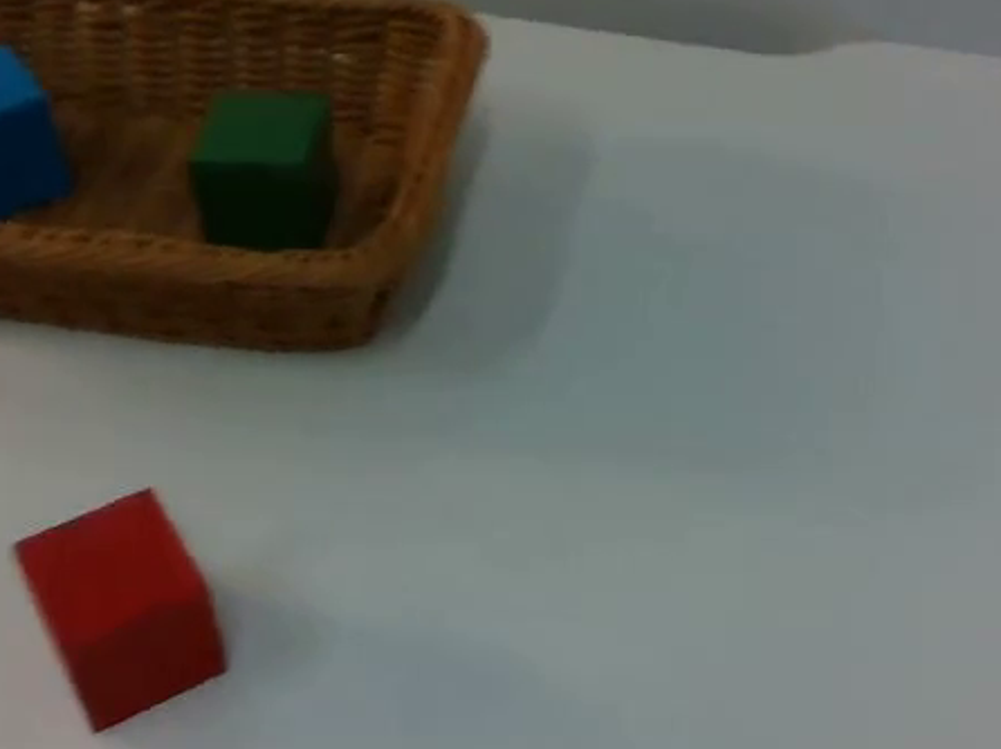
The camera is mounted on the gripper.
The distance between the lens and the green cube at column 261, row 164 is 55.5 cm.
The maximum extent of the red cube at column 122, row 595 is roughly 6.7 cm.
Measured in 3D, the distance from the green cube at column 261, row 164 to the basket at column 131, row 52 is 14.8 cm.
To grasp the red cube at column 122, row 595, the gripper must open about 4.7 cm.
